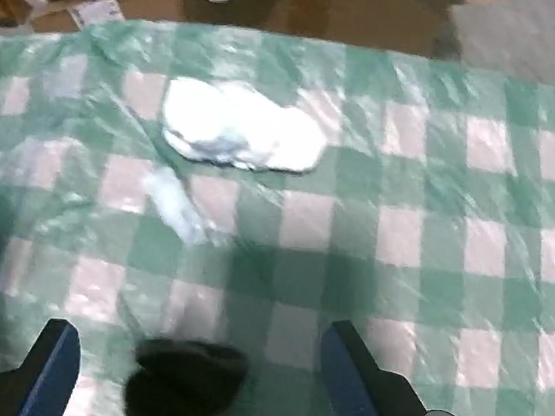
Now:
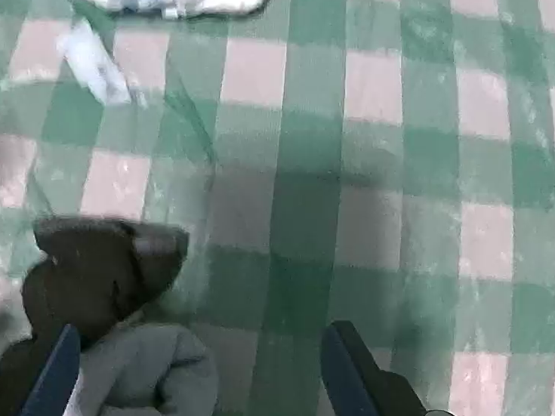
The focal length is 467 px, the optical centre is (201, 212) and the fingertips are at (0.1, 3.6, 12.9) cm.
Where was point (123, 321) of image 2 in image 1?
out of view
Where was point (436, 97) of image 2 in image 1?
[448, 243]
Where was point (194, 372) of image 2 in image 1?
out of view
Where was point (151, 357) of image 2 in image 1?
out of view
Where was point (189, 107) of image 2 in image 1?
[253, 248]
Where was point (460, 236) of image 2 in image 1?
[458, 355]
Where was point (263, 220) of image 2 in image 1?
[308, 343]
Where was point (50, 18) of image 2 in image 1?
[134, 155]
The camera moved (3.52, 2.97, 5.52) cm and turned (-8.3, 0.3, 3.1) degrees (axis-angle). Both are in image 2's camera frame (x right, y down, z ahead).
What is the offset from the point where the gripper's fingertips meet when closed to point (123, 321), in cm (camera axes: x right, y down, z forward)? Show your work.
Same point in image 1: out of view, so can't triangulate
Depth by eye ≈ 17.5 cm
Right of the camera = (x - centre x) · depth / focal length = (123 - 201) · 17.5 / 467 = -2.9 cm
Down from the camera = (y - centre y) · depth / focal length = (321 - 212) · 17.5 / 467 = 4.1 cm
Offset = (right, down, depth) - fingertips = (-2.9, 4.1, 17.5) - (0.1, 3.6, 12.9) = (-3.0, 0.5, 4.6) cm
Between the fingers? no
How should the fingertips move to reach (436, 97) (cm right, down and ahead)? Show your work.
Same point in image 1: (448, 243)
Lens distortion: too large to triangulate
Depth by eye ≈ 20.2 cm
Right of the camera ≈ 11.4 cm
Down from the camera ≈ -5.6 cm
Offset = (right, down, depth) - fingertips = (11.4, -5.6, 20.2) - (0.1, 3.6, 12.9) = (11.3, -9.2, 7.3) cm
Between the fingers? no
